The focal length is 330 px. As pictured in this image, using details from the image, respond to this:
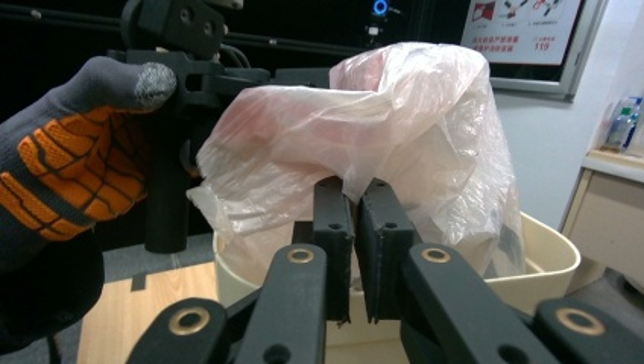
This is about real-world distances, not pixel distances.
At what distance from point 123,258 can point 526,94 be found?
1911 mm

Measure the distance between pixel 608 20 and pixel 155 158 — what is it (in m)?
1.58

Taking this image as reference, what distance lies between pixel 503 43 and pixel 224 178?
1690mm

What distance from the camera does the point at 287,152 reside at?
119 millimetres

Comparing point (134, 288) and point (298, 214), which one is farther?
point (134, 288)

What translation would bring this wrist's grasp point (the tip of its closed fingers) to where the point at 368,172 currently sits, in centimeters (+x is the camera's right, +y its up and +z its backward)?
(0.7, 1.0, 0.3)

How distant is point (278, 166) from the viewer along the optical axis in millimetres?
128

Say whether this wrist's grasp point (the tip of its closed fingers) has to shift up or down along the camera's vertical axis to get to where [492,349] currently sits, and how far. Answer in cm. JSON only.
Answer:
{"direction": "down", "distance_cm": 1.7}

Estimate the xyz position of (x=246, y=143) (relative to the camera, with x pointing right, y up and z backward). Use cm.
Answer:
(-2.8, 1.4, -12.3)

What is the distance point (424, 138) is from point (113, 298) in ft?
1.89

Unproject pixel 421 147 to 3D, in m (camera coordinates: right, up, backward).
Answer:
(0.038, 0.013, -0.126)

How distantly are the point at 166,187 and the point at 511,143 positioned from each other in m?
1.63

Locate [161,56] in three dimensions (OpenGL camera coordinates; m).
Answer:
(-0.076, 0.060, -0.156)

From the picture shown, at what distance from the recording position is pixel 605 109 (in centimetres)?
120.6

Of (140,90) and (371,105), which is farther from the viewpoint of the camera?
(140,90)

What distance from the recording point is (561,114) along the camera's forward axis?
1.32 metres

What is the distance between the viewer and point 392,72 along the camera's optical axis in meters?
0.12

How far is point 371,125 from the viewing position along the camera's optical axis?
0.345 feet

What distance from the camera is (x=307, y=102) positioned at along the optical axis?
108mm

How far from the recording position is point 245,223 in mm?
140

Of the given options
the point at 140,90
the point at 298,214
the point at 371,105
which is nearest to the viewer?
the point at 371,105

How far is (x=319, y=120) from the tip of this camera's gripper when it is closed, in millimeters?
28

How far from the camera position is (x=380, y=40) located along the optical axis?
1.55 meters

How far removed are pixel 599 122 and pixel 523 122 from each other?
0.27 metres

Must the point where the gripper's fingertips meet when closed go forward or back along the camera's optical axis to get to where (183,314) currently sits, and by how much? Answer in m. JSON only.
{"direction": "back", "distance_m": 0.058}

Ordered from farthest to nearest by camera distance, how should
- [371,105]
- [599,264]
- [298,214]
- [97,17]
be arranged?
[599,264], [97,17], [298,214], [371,105]
